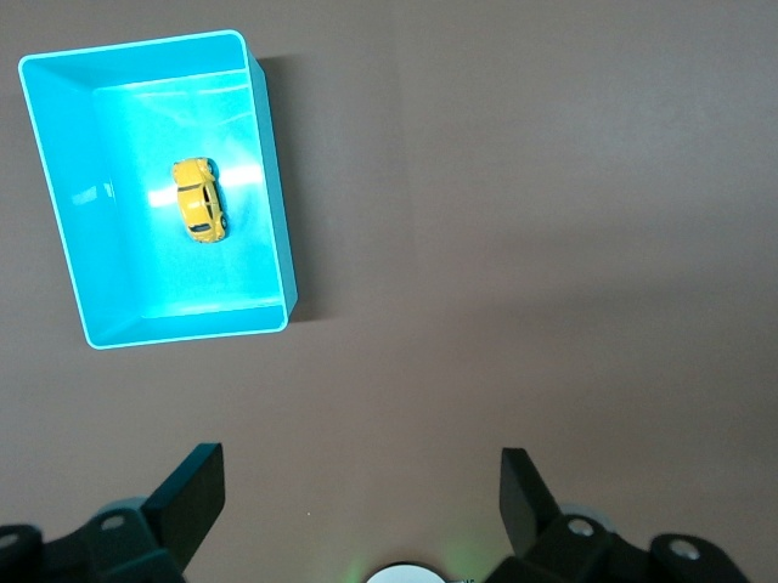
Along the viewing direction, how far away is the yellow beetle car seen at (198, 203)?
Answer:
Around 583mm.
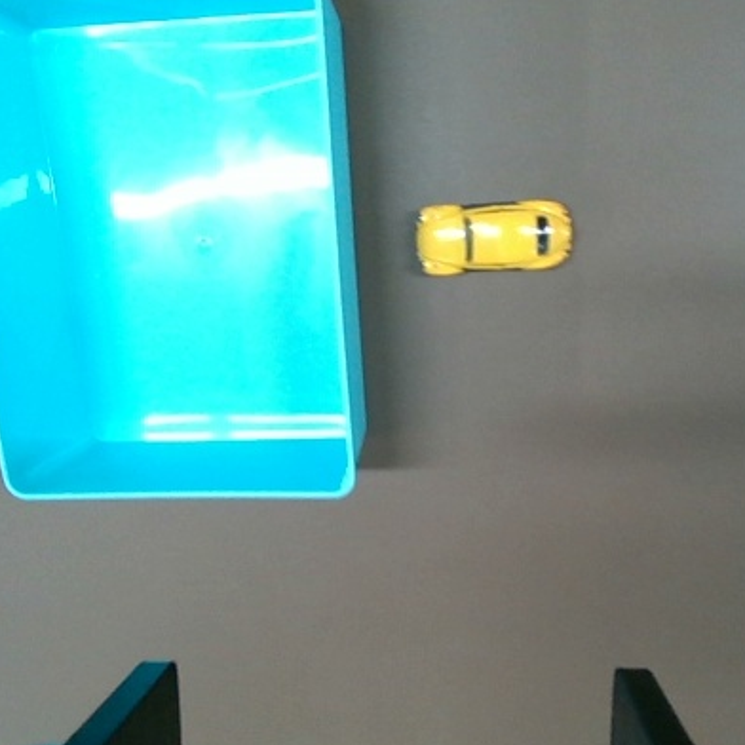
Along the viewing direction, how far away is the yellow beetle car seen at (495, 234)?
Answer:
Around 486mm.
